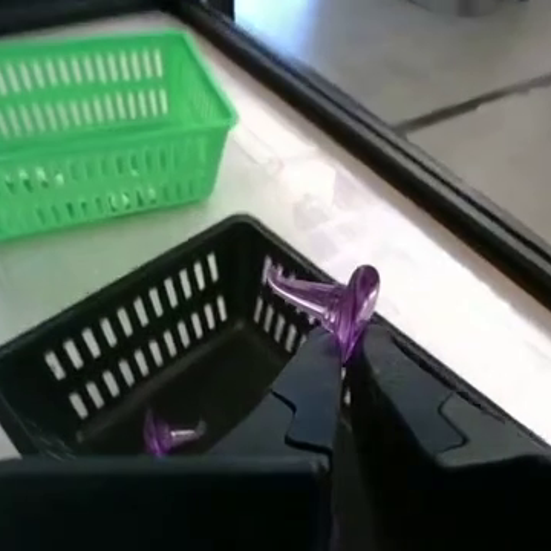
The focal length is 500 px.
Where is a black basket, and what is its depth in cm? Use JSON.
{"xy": [175, 345], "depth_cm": 20.6}
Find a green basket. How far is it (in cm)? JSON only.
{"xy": [123, 117], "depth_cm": 32.4}
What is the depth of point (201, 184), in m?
0.27
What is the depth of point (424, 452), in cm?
6.2
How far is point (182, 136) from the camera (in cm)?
24.3
